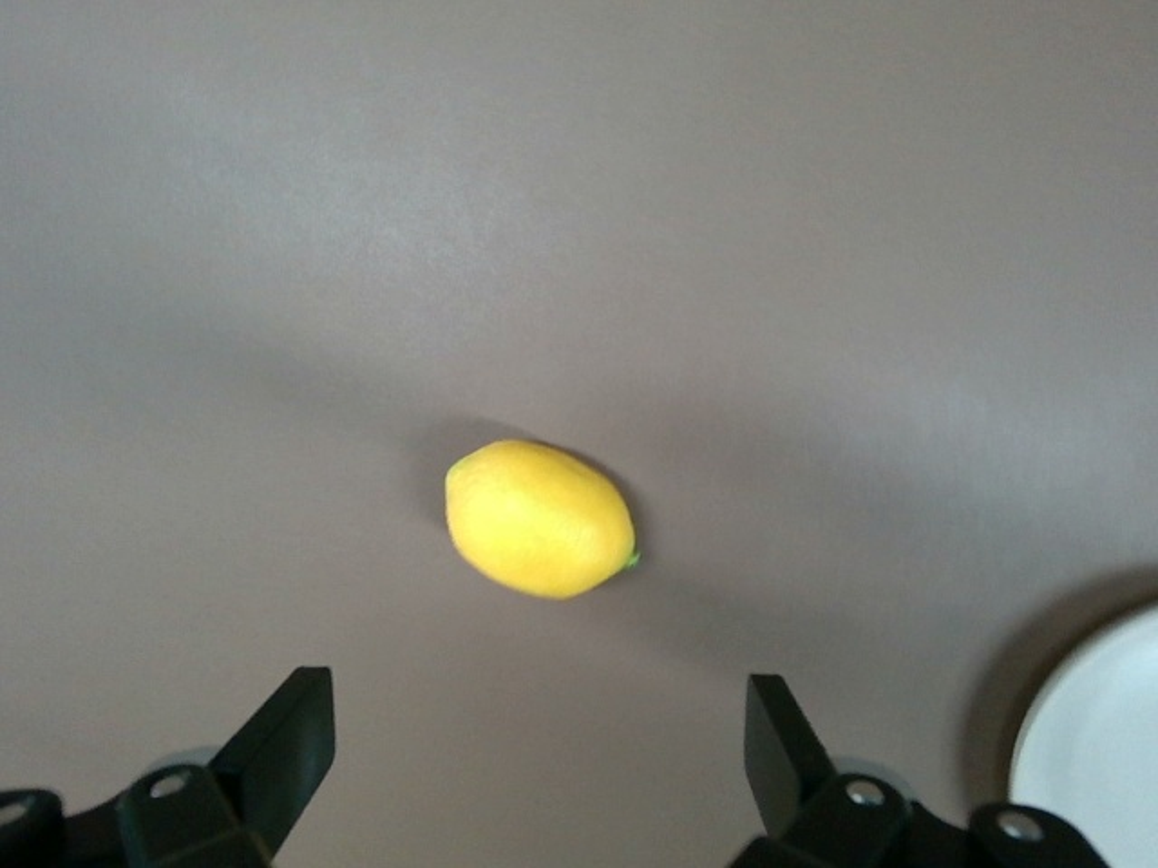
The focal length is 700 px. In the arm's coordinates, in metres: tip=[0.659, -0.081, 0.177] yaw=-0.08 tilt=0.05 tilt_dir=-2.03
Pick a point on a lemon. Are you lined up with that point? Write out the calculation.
Lemon: at (536, 519)
Going straight down, the gripper lands at: (566, 549)
Error right in the picture: about -0.012 m
Error up in the picture: about 0.012 m
Picture right, in the arm's axes = (cos(yaw), sin(yaw)) = (cos(-0.08), sin(-0.08)) = (0.997, -0.080)
Picture up, in the arm's axes = (-sin(yaw), cos(yaw)) = (0.080, 0.997)
Move = error right * picture right + error up * picture up = -0.012 * (0.997, -0.080) + 0.012 * (0.080, 0.997) = (-0.011, 0.013) m
Target = tip + move = (0.659, -0.081) + (-0.011, 0.013) = (0.648, -0.068) m
Length of the move = sqrt((-0.011)^2 + 0.013^2) = 0.017 m
Lined up (within 0.02 m)? 0.017 < 0.02, so yes
